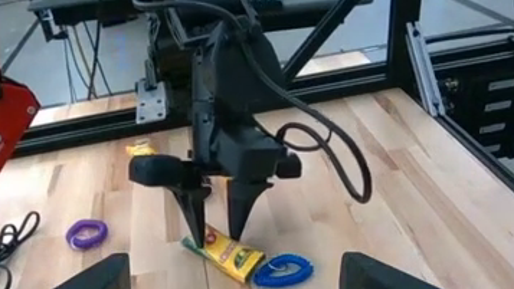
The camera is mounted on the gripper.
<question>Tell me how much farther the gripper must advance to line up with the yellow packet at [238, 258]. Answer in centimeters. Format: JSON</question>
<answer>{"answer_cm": 34}</answer>
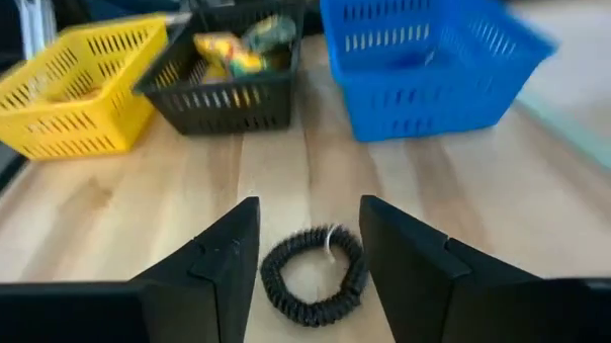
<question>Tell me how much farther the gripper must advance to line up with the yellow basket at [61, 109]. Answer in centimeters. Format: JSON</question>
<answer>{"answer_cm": 12}</answer>
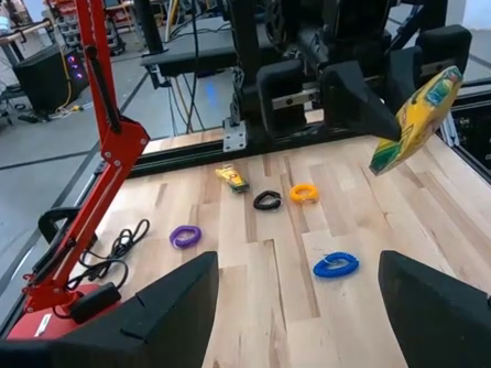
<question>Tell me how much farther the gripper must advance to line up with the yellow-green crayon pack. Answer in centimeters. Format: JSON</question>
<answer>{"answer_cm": 13}</answer>
